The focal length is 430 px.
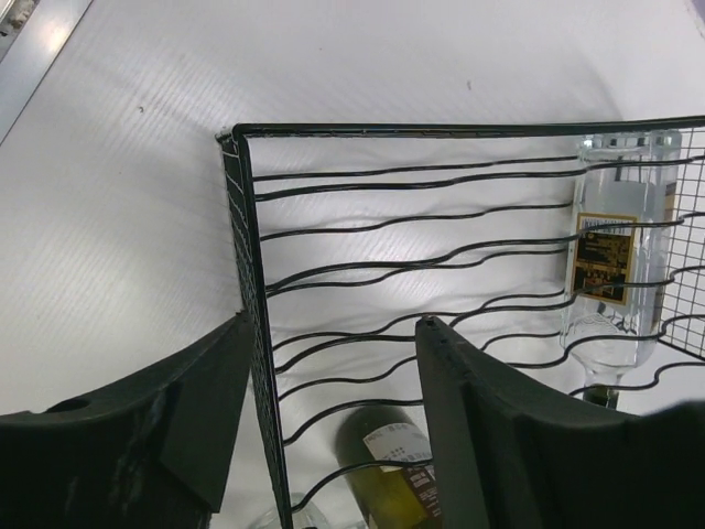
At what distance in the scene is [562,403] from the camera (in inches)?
2.88

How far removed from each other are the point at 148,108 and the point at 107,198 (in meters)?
0.061

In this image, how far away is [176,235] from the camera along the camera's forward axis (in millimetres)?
284

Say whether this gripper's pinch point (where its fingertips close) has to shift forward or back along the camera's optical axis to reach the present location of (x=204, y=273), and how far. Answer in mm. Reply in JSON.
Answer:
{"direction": "forward", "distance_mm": 148}

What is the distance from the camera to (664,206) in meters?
0.333

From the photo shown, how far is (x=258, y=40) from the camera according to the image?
271 mm

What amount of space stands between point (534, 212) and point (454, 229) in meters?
0.085

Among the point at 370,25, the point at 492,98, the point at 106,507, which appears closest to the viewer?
the point at 106,507

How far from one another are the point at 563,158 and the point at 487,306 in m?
0.148

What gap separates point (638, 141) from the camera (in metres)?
0.323

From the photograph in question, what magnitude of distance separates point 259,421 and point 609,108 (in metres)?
0.408

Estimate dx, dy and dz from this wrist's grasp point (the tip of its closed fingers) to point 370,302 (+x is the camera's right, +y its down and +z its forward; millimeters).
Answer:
(19, 8, 201)

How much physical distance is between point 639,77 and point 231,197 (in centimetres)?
38.5

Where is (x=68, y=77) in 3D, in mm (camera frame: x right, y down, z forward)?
(-163, -109, 242)

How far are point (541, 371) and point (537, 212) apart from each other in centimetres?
17.1

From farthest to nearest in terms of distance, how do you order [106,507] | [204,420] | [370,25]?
[370,25]
[204,420]
[106,507]

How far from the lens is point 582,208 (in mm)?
361

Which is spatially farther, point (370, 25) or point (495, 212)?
point (495, 212)

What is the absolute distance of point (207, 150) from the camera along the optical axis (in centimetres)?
27.7

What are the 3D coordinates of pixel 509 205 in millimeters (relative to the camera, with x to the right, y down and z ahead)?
(134, -56, 374)

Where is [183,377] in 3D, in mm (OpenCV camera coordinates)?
(-36, 23, 90)

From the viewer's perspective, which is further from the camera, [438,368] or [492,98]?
[492,98]

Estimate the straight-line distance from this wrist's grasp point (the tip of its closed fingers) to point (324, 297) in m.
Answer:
0.186

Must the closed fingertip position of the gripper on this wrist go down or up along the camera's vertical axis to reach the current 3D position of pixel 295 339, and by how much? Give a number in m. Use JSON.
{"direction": "down", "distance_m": 0.035}

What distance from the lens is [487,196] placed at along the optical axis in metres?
0.363

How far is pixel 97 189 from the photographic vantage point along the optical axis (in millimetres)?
261

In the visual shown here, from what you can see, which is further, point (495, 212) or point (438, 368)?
point (495, 212)
